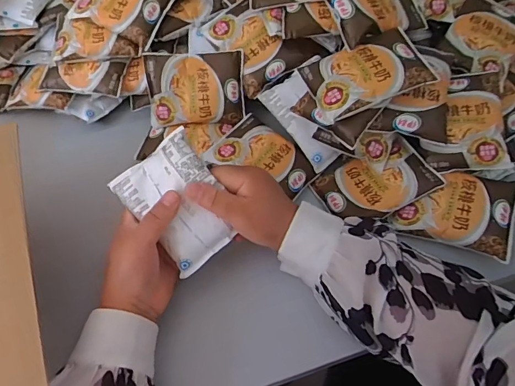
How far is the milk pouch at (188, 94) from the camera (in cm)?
56.7
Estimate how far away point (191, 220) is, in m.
0.424
